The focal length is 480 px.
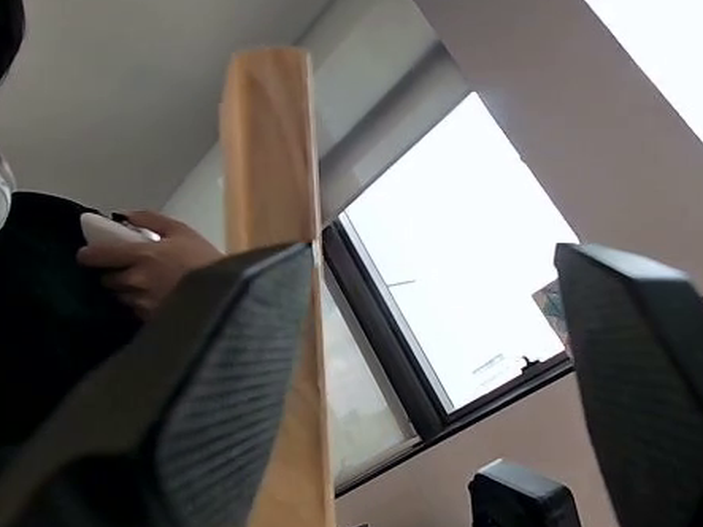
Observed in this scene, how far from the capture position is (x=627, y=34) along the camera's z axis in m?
1.626

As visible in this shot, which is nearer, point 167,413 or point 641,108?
point 167,413

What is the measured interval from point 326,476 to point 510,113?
1.896 meters

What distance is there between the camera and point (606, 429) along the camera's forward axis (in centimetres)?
7.8

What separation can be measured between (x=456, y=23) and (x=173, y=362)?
213.2 centimetres

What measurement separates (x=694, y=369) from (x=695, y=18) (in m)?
2.040

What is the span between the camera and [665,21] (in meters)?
1.549

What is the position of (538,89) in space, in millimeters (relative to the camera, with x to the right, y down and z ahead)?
(709, -662, 1721)

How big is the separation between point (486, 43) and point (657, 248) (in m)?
1.020

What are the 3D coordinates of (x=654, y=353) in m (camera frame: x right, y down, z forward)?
(0.041, 0.012, 0.061)

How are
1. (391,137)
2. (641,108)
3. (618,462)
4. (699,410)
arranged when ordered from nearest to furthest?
1. (699,410)
2. (618,462)
3. (641,108)
4. (391,137)

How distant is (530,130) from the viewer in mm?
1761

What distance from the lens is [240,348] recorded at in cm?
7.6

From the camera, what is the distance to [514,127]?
1796mm

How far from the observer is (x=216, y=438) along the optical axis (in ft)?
0.239

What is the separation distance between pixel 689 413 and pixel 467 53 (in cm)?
207.0

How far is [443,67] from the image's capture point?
6.639ft

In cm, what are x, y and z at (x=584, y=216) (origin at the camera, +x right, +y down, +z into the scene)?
(85.7, -17.2, 166.7)

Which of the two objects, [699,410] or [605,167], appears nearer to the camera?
[699,410]

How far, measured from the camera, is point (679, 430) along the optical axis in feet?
0.184

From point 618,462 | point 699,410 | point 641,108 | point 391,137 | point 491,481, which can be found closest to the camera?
point 699,410

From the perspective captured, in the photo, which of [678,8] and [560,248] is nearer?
[560,248]
